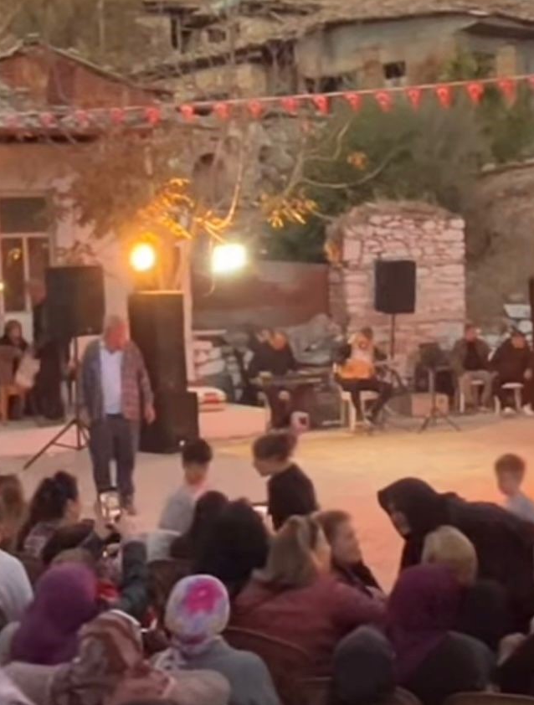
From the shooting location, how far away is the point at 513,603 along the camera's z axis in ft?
20.4

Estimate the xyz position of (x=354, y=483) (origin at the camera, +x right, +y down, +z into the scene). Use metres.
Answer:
(0.76, 1.13, 12.95)

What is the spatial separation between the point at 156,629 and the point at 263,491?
7116mm

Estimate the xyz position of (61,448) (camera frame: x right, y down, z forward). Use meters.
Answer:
(-2.04, 0.95, 14.90)

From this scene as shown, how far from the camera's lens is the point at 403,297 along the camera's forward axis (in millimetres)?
18754

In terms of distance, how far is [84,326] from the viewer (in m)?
15.0

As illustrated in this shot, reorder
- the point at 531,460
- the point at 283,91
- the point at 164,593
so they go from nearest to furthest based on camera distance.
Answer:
the point at 164,593 < the point at 531,460 < the point at 283,91

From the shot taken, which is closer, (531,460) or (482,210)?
(531,460)

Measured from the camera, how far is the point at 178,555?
22.7 ft

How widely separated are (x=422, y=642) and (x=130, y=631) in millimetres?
1242

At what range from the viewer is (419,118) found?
27.1 m

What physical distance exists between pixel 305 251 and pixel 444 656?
2163cm

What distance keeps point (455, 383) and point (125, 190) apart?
184 inches

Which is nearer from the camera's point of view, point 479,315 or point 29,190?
point 29,190

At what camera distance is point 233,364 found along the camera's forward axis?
20.3 metres

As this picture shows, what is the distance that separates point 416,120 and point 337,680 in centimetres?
2396

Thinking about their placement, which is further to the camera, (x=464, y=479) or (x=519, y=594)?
(x=464, y=479)

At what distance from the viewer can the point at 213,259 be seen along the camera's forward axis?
20.8m

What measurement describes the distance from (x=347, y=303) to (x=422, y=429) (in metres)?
6.05

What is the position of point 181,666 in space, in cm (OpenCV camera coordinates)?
(-23, 85, 407)

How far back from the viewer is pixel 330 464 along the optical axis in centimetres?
1424

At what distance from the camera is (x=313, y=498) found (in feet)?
24.8

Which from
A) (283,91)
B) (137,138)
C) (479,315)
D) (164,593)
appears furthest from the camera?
(283,91)
